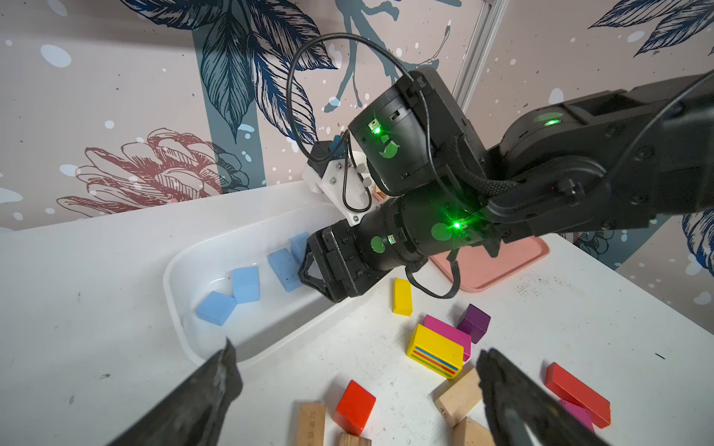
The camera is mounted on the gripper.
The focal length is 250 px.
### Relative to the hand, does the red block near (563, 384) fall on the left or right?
right

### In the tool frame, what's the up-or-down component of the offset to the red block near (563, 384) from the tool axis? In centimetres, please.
down by 21.2

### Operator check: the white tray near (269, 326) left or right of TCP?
left

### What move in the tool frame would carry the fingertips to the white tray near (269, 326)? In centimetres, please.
left by 10.5; down by 15.9; forward by 15.4

